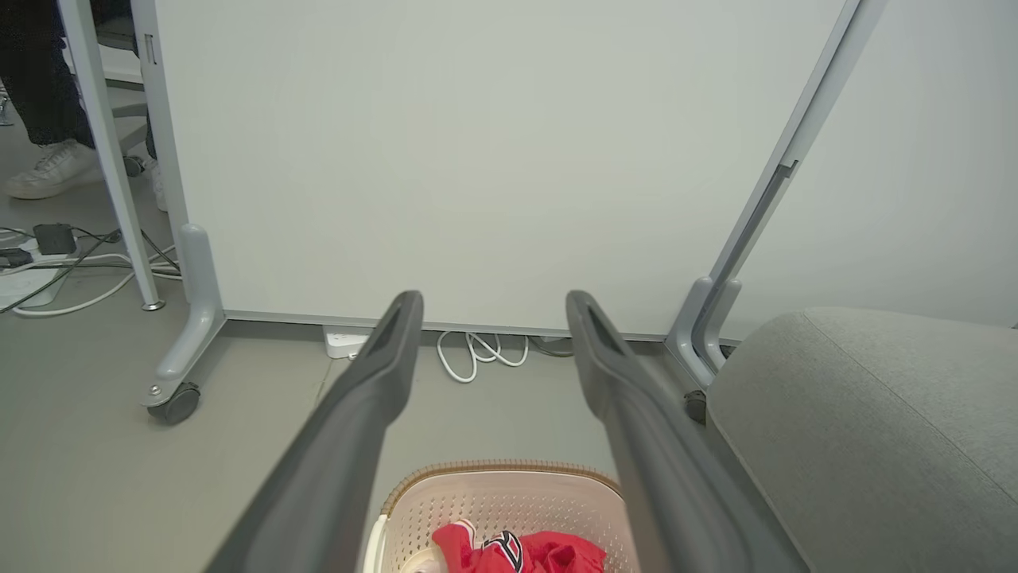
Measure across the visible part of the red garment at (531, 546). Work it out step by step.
True span ≈ 18.0 cm
Edges: (438, 546), (596, 546)
Apparent span = 596 - 438 = 158 px
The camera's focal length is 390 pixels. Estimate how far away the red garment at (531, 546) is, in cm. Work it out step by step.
Distance = focal length × true span / apparent span = 390 × 18.0 / 158 = 44.4 cm
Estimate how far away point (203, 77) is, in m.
0.504
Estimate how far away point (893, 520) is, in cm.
36.4
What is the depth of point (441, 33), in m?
0.521
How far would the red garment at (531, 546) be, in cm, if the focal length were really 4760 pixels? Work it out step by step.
Distance = focal length × true span / apparent span = 4760 × 18.0 / 158 = 542.3 cm
